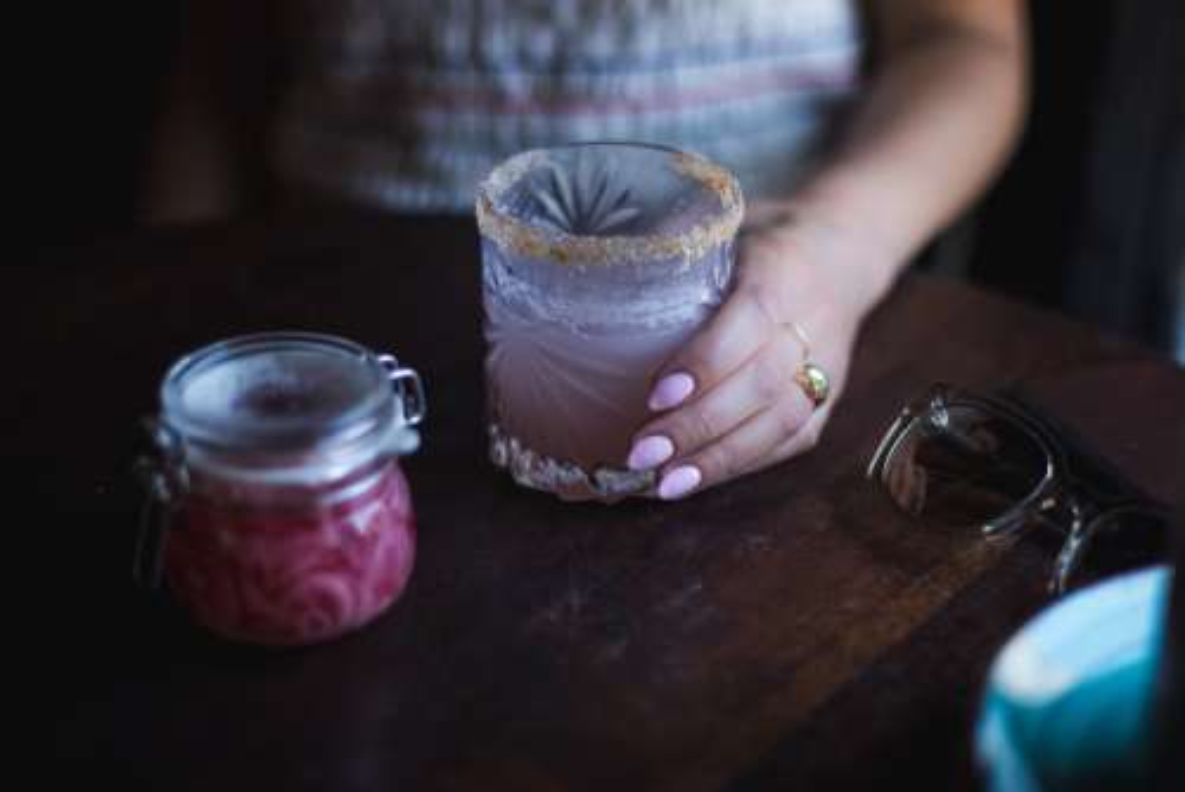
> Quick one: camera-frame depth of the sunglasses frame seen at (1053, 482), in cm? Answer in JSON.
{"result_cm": 68.6}
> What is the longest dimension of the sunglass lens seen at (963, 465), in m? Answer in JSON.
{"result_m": 0.054}
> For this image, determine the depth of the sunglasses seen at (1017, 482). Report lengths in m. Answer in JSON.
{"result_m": 0.696}
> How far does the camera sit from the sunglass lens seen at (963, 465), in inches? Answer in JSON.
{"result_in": 27.8}
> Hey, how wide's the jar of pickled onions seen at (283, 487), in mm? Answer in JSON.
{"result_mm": 91}
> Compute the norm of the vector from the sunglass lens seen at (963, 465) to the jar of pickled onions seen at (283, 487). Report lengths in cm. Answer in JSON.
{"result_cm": 23.3}
